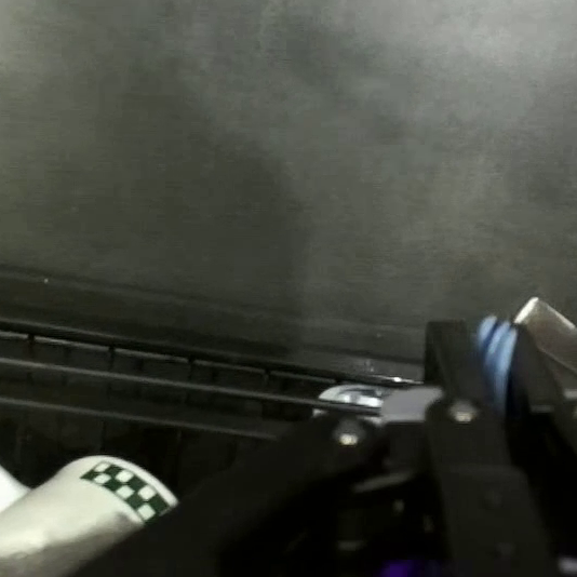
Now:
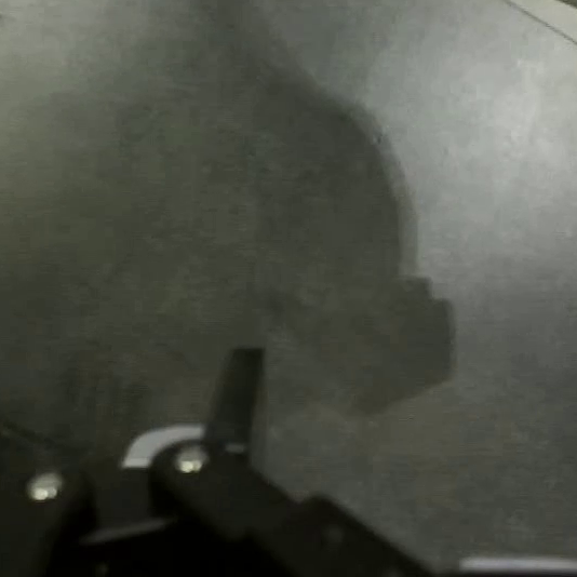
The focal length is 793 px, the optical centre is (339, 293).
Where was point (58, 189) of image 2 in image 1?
[363, 134]
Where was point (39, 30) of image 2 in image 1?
[312, 9]
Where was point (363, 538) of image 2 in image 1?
on the gripper
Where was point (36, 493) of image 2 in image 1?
on the gripper
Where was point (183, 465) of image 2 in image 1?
on the gripper
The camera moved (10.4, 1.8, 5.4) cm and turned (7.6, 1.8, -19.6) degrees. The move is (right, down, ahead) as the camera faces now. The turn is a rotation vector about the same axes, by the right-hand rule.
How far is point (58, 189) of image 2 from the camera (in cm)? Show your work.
In image 1: (363, 134)
Lens distortion: small
With the camera's turn undone = (363, 134) rotated by (-7.6, -1.8, 19.6) degrees = (372, 252)
Parallax in x = 372 - 58 = 314 px
Pixels from centre = 372 - 339 = 33 px
Depth = (focal length * move right - pixels from centre * move ahead) / parallax = (793 * 10.4 - 33 * 5.4) / 314 = (8247.2 - 178.2) / 314 = 8069 / 314 = 25.7 cm
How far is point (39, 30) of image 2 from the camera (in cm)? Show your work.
In image 1: (312, 9)
Lens distortion: small
With the camera's turn undone = (312, 9) rotated by (-7.6, -1.8, 19.6) degrees = (365, 124)
Parallax in x = 365 - 39 = 326 px
Pixels from centre = 365 - 339 = 26 px
Depth = (focal length * move right - pixels from centre * move ahead) / parallax = (793 * 10.4 - 26 * 5.4) / 326 = (8247.2 - 140.4) / 326 = 8106.8 / 326 = 24.9 cm
